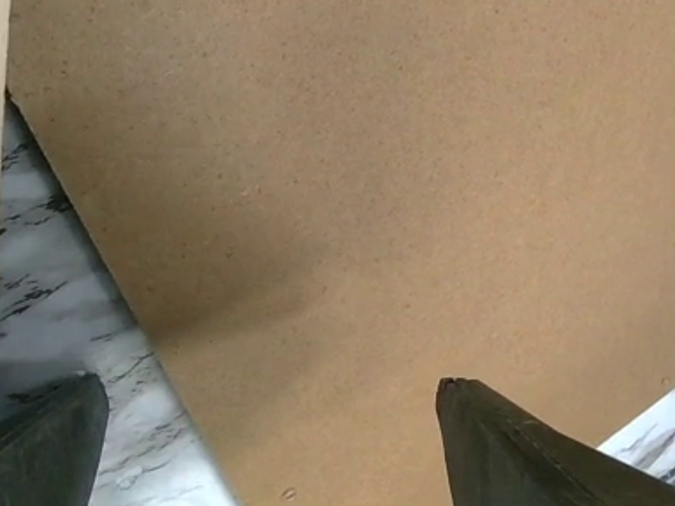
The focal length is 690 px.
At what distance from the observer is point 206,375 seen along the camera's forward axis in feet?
0.533

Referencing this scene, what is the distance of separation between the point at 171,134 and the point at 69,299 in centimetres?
3.8

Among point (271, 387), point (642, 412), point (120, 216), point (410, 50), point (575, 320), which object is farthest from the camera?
point (642, 412)

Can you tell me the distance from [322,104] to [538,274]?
0.355 feet

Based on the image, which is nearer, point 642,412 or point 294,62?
point 294,62

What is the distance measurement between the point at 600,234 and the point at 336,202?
11.1 centimetres

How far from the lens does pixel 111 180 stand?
0.414 feet

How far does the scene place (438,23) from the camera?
0.499 feet

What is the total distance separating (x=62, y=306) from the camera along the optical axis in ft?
0.436

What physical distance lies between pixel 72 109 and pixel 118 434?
0.256ft

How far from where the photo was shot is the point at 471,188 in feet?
0.602

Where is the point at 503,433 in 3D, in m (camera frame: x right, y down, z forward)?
(0.026, 0.028, 0.108)

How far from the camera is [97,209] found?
12.7cm

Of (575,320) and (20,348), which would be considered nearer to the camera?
(20,348)

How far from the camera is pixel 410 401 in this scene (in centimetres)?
21.6

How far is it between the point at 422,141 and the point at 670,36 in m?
0.088

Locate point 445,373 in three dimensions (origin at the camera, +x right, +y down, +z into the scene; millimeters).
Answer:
(34, 38, 219)

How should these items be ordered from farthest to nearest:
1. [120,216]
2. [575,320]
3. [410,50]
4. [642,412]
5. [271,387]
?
[642,412], [575,320], [271,387], [410,50], [120,216]

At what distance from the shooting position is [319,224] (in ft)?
0.523

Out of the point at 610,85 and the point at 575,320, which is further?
the point at 575,320

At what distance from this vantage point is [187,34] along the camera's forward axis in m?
0.122

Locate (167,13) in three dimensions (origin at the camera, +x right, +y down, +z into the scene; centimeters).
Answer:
(-2.9, -4.1, 11.9)

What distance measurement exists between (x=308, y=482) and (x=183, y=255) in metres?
0.098
